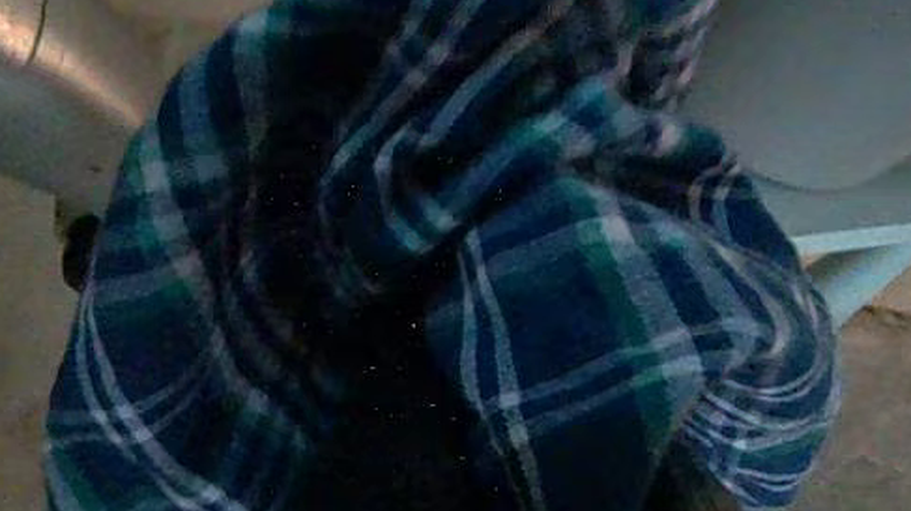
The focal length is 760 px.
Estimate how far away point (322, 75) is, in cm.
7.8
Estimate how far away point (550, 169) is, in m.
0.068
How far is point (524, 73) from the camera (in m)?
0.071
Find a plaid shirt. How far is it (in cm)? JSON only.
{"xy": [433, 148], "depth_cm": 7.1}
